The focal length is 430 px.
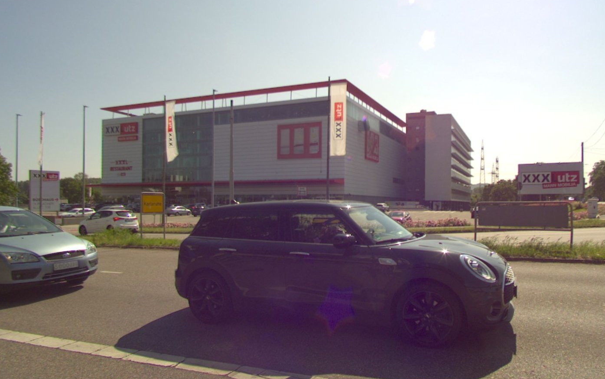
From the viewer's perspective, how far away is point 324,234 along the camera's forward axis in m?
4.97

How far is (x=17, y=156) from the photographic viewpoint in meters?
59.2

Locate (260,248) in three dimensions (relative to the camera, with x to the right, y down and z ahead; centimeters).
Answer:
(-48, 67, 503)

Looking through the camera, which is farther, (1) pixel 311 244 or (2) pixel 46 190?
(2) pixel 46 190

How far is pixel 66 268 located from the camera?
7340 millimetres

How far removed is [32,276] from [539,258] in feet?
30.7

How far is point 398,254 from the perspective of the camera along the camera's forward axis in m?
4.25

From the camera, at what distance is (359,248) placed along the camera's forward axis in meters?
4.45

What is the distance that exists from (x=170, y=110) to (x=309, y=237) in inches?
1422

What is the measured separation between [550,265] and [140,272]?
9.45 m

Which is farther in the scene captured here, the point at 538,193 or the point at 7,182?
the point at 538,193

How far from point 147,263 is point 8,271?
4303mm

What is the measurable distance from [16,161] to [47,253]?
6184cm

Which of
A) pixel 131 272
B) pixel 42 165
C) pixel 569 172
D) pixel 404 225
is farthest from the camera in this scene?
pixel 569 172

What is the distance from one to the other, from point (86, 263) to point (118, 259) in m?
4.68

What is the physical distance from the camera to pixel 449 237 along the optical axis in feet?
17.8

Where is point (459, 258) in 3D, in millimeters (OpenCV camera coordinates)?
(1500, 635, 4037)

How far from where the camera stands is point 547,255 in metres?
8.91

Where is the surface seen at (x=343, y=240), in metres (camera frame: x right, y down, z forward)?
(0.48, 0.57, 4.93)

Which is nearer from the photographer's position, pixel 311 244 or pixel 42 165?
pixel 311 244

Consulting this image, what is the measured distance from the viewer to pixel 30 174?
4669cm

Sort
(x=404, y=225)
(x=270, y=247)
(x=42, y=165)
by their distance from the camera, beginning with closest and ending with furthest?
(x=270, y=247) < (x=404, y=225) < (x=42, y=165)

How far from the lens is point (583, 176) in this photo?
184ft
